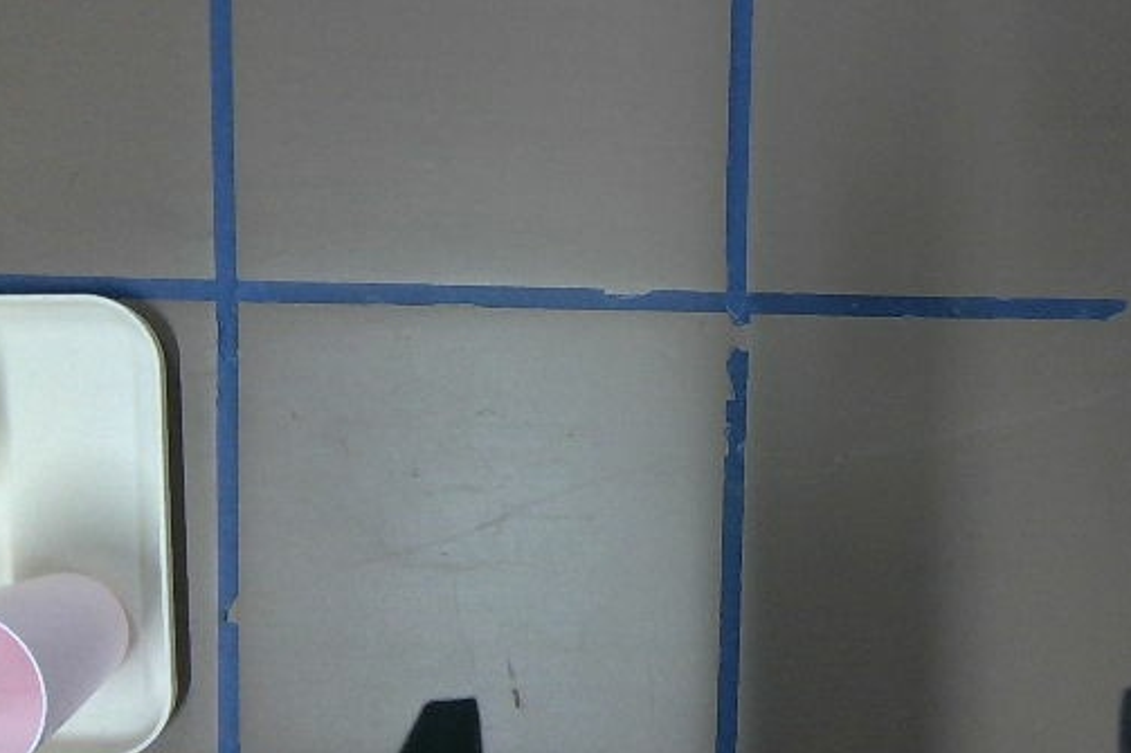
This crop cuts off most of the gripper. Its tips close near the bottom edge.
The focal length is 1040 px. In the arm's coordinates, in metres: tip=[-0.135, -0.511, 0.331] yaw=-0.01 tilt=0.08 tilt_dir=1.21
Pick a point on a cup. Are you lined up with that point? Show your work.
Cup: pixel (57, 626)
Where the gripper would land: (726, 439)
Error right in the picture ≈ -0.287 m
Error up in the picture ≈ -0.067 m
Picture right, in the arm's axes = (cos(yaw), sin(yaw)) = (cos(-0.01), sin(-0.01)) = (1.000, -0.010)
Picture up, in the arm's axes = (-sin(yaw), cos(yaw)) = (0.010, 1.000)
Move = error right · picture right + error up · picture up = -0.287 · (1.000, -0.010) + (-0.067) · (0.010, 1.000) = (-0.288, -0.064) m
Goal = tip + move = (-0.135, -0.511) + (-0.288, -0.064) = (-0.423, -0.575) m
Distance to move = √((-0.288)² + (-0.064)²) = 0.295 m
Lined up (within 0.02 m)? 0.295 ≥ 0.02, so no
